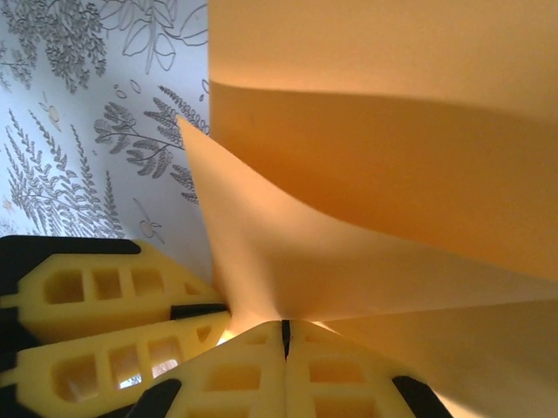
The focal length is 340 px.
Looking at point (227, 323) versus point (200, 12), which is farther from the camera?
point (227, 323)

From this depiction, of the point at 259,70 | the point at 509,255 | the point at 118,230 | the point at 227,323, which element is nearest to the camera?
the point at 509,255

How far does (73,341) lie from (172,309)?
2.9cm

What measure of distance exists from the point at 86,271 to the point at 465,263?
99mm

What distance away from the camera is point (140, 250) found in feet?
0.376

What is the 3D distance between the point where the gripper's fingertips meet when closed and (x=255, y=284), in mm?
17

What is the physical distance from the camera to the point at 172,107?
10.6 centimetres

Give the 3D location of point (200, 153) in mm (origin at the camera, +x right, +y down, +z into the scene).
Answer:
(-23, -16, 96)

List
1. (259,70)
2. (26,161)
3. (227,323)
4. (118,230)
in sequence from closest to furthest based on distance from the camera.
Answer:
1. (259,70)
2. (227,323)
3. (118,230)
4. (26,161)

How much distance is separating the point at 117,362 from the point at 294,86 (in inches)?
3.44

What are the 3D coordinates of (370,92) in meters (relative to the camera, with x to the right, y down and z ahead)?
(0.018, -0.023, 0.068)

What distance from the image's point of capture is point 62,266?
9.6 cm

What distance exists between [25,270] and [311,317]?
78 mm

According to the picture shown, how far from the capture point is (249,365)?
7.0cm

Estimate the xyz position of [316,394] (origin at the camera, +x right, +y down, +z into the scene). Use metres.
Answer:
(0.006, 0.032, 0.058)

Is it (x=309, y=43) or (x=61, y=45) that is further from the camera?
(x=61, y=45)

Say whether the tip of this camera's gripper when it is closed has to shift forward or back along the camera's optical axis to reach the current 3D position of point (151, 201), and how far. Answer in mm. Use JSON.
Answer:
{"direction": "forward", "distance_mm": 39}

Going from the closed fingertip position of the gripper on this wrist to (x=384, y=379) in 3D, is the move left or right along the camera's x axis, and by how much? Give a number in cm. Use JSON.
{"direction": "right", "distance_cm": 1.8}

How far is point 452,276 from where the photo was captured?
0.067 meters

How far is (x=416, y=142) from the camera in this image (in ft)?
0.216

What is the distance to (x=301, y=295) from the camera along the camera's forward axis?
0.090m

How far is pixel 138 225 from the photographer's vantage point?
14.6cm

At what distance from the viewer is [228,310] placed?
4.78 inches

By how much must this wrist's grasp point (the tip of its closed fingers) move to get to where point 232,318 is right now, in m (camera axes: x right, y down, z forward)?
(-0.019, 0.004, 0.028)

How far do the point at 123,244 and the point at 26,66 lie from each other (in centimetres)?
11.1

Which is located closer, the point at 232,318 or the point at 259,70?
the point at 259,70
